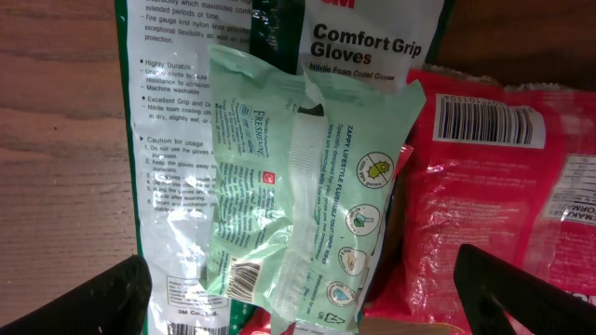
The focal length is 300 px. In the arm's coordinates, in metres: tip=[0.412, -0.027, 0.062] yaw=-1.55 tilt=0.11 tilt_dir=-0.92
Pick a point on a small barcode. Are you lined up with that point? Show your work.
Small barcode: at (244, 277)
Where the gripper would land: (288, 223)
Offset right in the image ≈ -0.021 m
Offset up in the image ≈ -0.035 m
Image right, in the arm's axes = (cos(yaw), sin(yaw)) = (cos(-1.55), sin(-1.55)) = (0.021, -1.000)
Image up, in the arm's axes = (-sin(yaw), cos(yaw)) = (1.000, 0.021)
Move = offset right × image right + offset up × image up = -0.021 × (0.021, -1.000) + (-0.035) × (1.000, 0.021) = (-0.035, 0.020) m
Goal = tip + move = (0.412, -0.027) + (-0.035, 0.020) = (0.377, -0.007) m
Distance to move = √((-0.035)² + 0.020²) = 0.040 m
Lined up (within 0.02 m)? 0.040 ≥ 0.02, so no
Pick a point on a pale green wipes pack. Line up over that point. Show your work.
Pale green wipes pack: at (298, 186)
Where the gripper would land: (288, 223)
Offset right in the image ≈ 0.004 m
Offset up in the image ≈ 0.017 m
Image right, in the arm's axes = (cos(yaw), sin(yaw)) = (cos(-1.55), sin(-1.55)) = (0.021, -1.000)
Image up, in the arm's axes = (-sin(yaw), cos(yaw)) = (1.000, 0.021)
Move = offset right × image right + offset up × image up = 0.004 × (0.021, -1.000) + 0.017 × (1.000, 0.021) = (0.017, -0.004) m
Goal = tip + move = (0.412, -0.027) + (0.017, -0.004) = (0.429, -0.031) m
Distance to move = √(0.017² + (-0.004)²) = 0.017 m
Already lined up (within 0.02 m)? 0.017 < 0.02, so yes
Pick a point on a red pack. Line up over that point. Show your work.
Red pack: at (493, 177)
Where the gripper would land: (288, 223)
Offset right in the image ≈ 0.088 m
Offset up in the image ≈ 0.016 m
Image right, in the arm's axes = (cos(yaw), sin(yaw)) = (cos(-1.55), sin(-1.55)) = (0.021, -1.000)
Image up, in the arm's axes = (-sin(yaw), cos(yaw)) = (1.000, 0.021)
Move = offset right × image right + offset up × image up = 0.088 × (0.021, -1.000) + 0.016 × (1.000, 0.021) = (0.018, -0.088) m
Goal = tip + move = (0.412, -0.027) + (0.018, -0.088) = (0.430, -0.115) m
Distance to move = √(0.018² + (-0.088)²) = 0.090 m
Already lined up (within 0.02 m)? 0.090 ≥ 0.02, so no
